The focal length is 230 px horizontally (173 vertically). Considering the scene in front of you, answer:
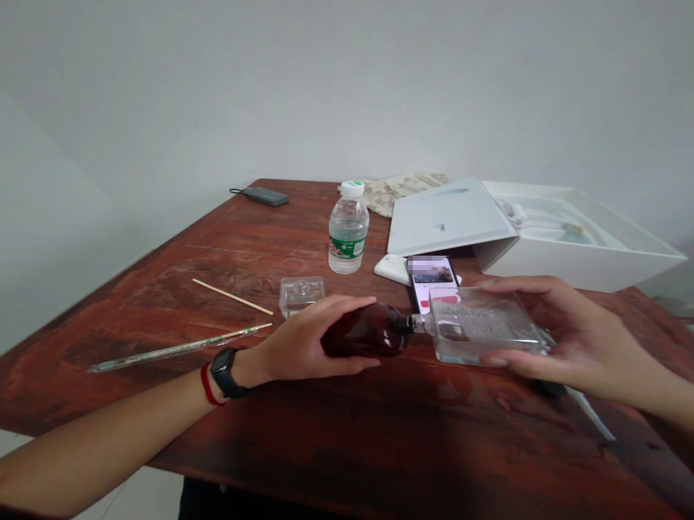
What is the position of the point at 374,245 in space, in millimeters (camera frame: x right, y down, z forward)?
(61, -45, 537)

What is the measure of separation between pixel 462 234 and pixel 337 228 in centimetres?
23.7

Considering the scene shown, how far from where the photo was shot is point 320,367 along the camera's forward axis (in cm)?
23.0

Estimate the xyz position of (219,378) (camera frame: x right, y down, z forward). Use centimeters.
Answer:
(-12.9, 15.9, 21.7)

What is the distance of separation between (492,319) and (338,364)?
167mm

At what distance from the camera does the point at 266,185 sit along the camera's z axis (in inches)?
31.32

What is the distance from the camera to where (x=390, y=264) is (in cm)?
44.3

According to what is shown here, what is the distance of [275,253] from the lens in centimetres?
48.9

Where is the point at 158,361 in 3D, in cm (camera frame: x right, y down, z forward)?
(-25.6, 18.4, 28.5)

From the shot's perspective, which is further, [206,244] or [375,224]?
[375,224]

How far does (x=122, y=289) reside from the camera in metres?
0.374

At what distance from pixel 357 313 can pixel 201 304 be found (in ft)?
0.943

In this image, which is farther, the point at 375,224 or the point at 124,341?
the point at 375,224

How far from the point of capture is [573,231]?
1.650ft

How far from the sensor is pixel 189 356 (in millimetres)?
292

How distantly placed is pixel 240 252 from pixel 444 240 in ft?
1.395

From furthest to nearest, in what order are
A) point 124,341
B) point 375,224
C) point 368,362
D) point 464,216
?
point 375,224 → point 464,216 → point 124,341 → point 368,362

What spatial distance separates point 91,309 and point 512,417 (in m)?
0.632

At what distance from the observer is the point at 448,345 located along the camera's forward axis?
209mm

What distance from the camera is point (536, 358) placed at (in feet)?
0.548

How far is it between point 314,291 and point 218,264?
0.251 metres

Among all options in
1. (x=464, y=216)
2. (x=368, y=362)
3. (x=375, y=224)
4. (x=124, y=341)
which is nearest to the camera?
(x=368, y=362)
